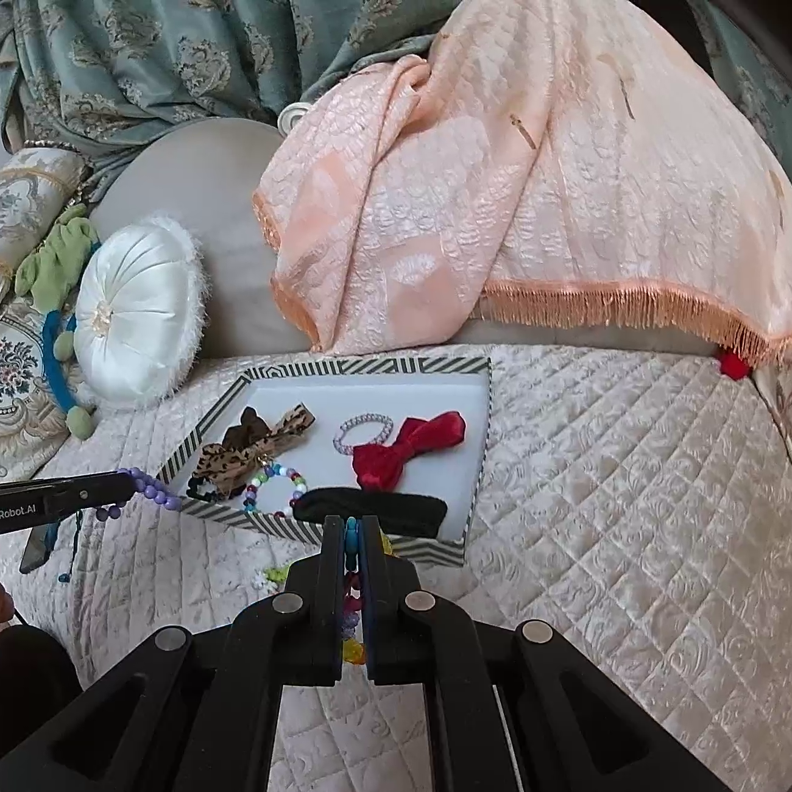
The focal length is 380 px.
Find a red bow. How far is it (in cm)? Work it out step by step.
Pixel: (376, 466)
Endpoints: (357, 477), (463, 420)
Apparent span = √((463 − 357)² + (477 − 420)²) = 120 px
Real span ≈ 10.6 cm
Distance = focal length × real span / apparent span = 380 × 10.6 / 120 = 33.6 cm
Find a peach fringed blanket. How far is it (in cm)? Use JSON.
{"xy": [556, 172], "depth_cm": 29.5}
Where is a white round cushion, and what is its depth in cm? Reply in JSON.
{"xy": [140, 314], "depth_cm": 55.3}
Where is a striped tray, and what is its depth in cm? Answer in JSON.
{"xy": [441, 551], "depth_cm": 23.9}
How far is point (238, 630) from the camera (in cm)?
6.9
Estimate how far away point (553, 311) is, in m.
0.379
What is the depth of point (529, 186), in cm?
31.8
